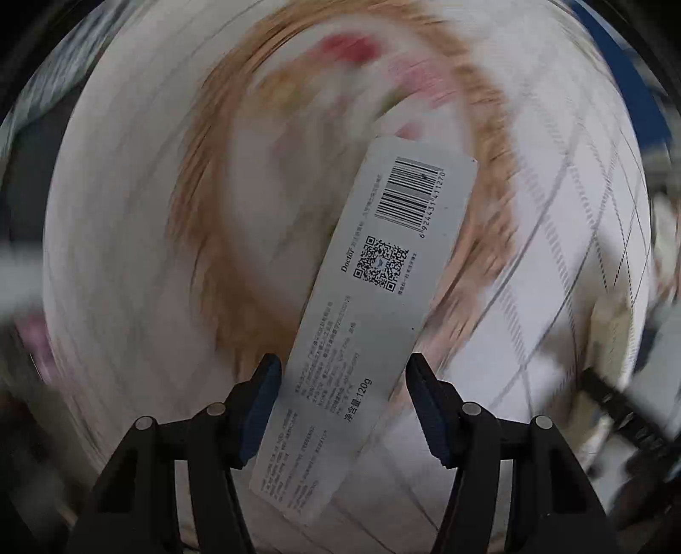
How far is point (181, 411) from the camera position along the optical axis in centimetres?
15.4

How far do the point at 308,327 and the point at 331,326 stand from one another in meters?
0.01

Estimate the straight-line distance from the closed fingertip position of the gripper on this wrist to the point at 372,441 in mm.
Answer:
74

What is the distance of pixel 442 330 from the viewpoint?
147 millimetres

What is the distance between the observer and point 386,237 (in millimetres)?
113

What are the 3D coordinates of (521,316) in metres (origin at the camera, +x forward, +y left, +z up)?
(0.146, -0.120, -0.018)

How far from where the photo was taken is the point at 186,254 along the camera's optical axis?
5.62 inches

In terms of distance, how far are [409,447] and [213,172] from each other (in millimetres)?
224

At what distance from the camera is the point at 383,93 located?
132 mm

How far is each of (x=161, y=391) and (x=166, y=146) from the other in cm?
18.1

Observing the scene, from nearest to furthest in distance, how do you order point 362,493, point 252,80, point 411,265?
point 411,265, point 252,80, point 362,493

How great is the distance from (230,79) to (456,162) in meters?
0.17

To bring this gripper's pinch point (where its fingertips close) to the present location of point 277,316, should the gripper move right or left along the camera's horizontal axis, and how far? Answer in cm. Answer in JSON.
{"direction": "left", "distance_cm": 3.7}

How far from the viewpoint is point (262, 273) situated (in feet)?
0.47

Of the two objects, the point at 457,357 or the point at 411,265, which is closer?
the point at 411,265

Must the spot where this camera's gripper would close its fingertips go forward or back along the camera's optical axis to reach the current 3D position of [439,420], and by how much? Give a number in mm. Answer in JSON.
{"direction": "back", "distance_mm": 57}

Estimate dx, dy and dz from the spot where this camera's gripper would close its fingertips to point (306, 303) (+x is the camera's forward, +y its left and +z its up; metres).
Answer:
(0.014, 0.020, 0.027)

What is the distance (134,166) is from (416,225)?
20.5 cm

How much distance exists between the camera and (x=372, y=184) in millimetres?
116

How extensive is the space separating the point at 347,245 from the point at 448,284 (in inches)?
2.63

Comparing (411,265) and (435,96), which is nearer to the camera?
(411,265)

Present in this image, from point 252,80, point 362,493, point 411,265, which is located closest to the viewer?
point 411,265

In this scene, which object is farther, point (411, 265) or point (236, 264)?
point (236, 264)

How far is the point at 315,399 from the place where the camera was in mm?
114

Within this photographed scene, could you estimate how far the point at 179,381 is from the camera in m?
0.15

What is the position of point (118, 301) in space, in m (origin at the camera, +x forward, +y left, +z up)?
(0.145, 0.172, -0.009)

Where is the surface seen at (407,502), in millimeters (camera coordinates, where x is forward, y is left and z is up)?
(161, -54, -179)
